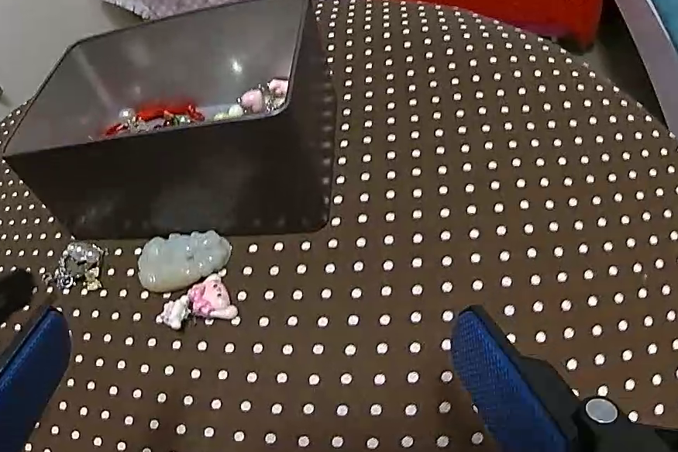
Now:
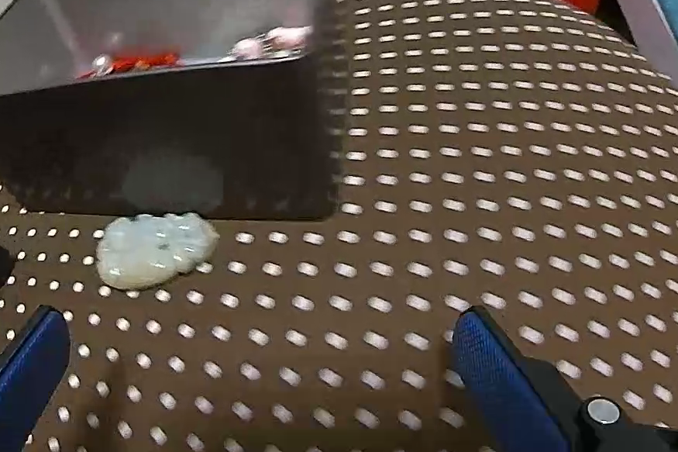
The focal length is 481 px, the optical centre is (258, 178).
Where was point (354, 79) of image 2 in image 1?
[342, 116]
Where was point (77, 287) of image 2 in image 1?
[122, 293]
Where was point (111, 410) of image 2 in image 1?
[151, 384]
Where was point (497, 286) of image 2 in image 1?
[450, 275]
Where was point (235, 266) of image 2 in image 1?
[247, 270]
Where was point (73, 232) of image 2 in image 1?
[117, 252]
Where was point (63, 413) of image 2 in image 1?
[113, 390]
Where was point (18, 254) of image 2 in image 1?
[71, 273]
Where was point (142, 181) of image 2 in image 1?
[169, 210]
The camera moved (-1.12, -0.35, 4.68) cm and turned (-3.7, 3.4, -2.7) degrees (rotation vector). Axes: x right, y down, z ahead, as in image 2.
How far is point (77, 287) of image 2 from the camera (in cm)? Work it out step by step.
In image 1: (122, 293)
Lens distortion: too large to triangulate
Estimated depth ≈ 16.7 cm
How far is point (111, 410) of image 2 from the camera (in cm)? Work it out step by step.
In image 1: (151, 384)
Lens distortion: too large to triangulate
Estimated depth ≈ 13.4 cm
